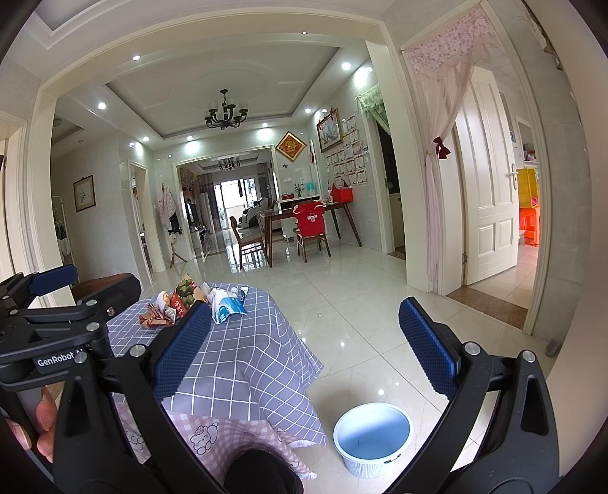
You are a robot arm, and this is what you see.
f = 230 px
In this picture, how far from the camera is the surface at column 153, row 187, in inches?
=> 155.8 in.
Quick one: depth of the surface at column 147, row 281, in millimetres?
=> 3020 mm.
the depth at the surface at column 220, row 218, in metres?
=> 5.061 m.
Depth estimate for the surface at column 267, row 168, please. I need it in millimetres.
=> 5231 mm.
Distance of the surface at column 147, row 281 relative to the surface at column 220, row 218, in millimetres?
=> 2385 mm.
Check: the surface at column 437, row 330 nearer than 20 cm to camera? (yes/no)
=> Yes.
